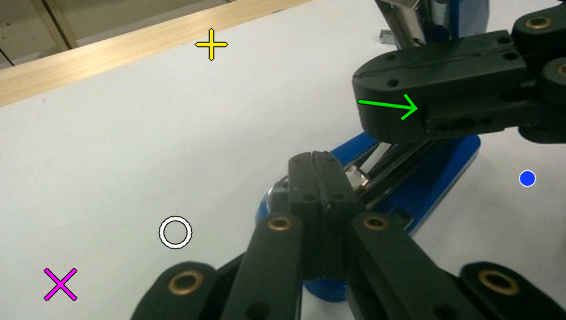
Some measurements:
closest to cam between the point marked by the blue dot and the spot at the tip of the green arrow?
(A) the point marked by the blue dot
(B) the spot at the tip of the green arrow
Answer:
(B) the spot at the tip of the green arrow
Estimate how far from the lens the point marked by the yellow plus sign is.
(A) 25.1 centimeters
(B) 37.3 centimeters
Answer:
(A) 25.1 centimeters
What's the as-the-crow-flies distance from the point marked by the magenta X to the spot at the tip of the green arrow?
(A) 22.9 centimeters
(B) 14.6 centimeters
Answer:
(B) 14.6 centimeters
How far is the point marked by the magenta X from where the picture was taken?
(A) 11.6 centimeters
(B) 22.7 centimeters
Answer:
(A) 11.6 centimeters
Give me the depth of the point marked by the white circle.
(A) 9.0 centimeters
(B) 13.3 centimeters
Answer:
(B) 13.3 centimeters
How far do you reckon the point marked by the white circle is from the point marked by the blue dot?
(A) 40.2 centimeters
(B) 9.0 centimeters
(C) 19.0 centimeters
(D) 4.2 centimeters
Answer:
(C) 19.0 centimeters
